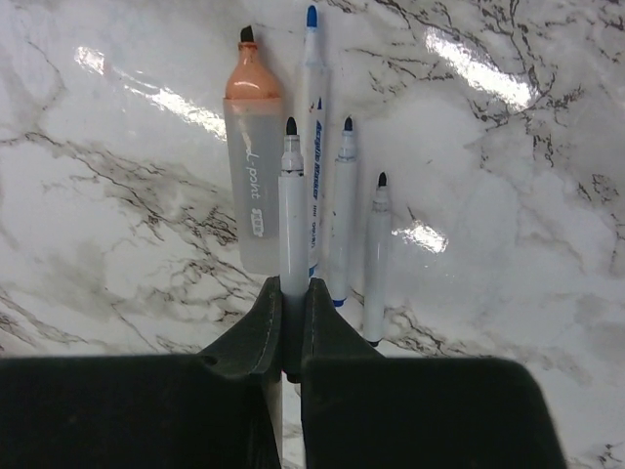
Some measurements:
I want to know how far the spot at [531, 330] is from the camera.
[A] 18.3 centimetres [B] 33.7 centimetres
A
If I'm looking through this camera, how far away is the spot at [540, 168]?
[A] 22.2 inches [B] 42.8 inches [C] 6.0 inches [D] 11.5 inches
C
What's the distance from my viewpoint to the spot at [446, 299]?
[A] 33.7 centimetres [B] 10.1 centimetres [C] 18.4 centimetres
C
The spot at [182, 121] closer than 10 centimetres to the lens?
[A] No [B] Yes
A
